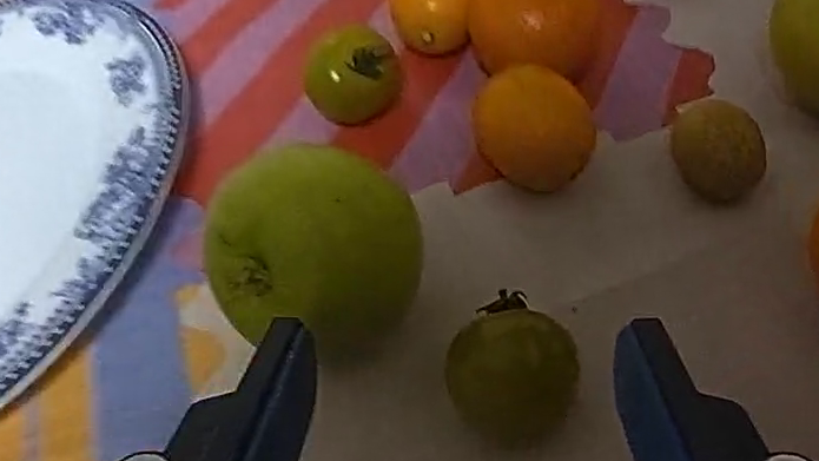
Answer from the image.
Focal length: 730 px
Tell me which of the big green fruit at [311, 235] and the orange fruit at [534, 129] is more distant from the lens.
The orange fruit.

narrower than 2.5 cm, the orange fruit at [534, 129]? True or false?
False.

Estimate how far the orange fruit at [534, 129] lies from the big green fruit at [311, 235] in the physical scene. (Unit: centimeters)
Around 7 cm.

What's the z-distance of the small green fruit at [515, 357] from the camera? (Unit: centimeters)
Around 14 cm.

